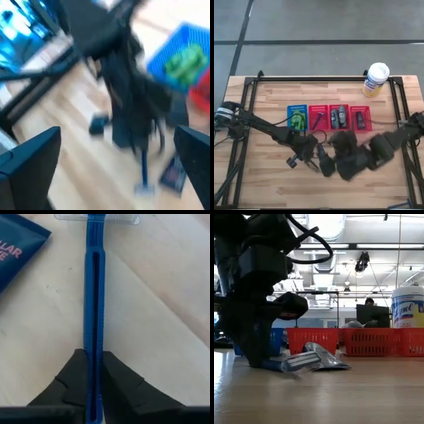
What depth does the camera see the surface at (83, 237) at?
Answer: From where the picture was taken, the surface at (83, 237) is about 12.1 cm away.
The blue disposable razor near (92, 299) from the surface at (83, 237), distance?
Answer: The actual distance between the blue disposable razor near (92, 299) and the surface at (83, 237) is close to 3.7 cm.
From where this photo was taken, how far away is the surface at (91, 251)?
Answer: The surface at (91, 251) has a depth from the camera of 10.9 cm.
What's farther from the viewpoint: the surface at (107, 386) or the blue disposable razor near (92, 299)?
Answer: Given the surface at (107, 386) and the blue disposable razor near (92, 299), the farther one from the lens is the blue disposable razor near (92, 299).
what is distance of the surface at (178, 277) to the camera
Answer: Relative to the camera, the surface at (178, 277) sits at a depth of 12.4 cm.
